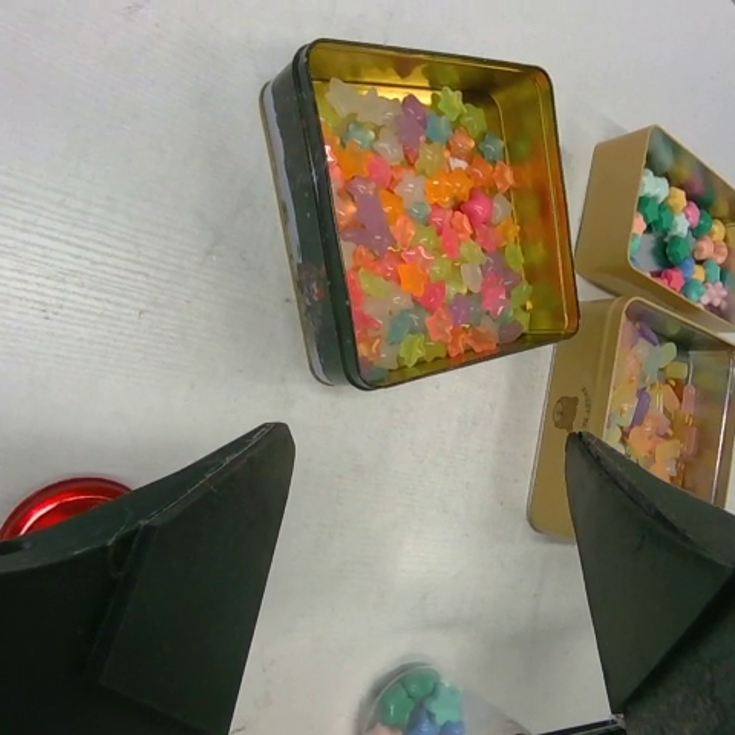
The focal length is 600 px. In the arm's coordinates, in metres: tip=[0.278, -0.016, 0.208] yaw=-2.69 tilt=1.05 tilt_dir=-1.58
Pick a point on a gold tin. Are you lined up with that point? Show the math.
Gold tin: pixel (578, 406)
Where the gripper would land if lowered straight down: (206, 407)
Error right in the image ≈ 0.248 m
Error up in the image ≈ -0.004 m
Image right, in the arm's axes = (cos(yaw), sin(yaw)) = (cos(-2.69), sin(-2.69)) = (-0.900, -0.436)
Image up, in the arm's axes = (-sin(yaw), cos(yaw)) = (0.436, -0.900)
Move = error right * image right + error up * image up = 0.248 * (-0.900, -0.436) + (-0.004) * (0.436, -0.900) = (-0.225, -0.105) m
Goal = tip + move = (0.278, -0.016) + (-0.225, -0.105) = (0.053, -0.121) m
Length of the move = sqrt((-0.225)^2 + (-0.105)^2) = 0.248 m
Lined up (within 0.02 m)? 0.248 >= 0.02, so no
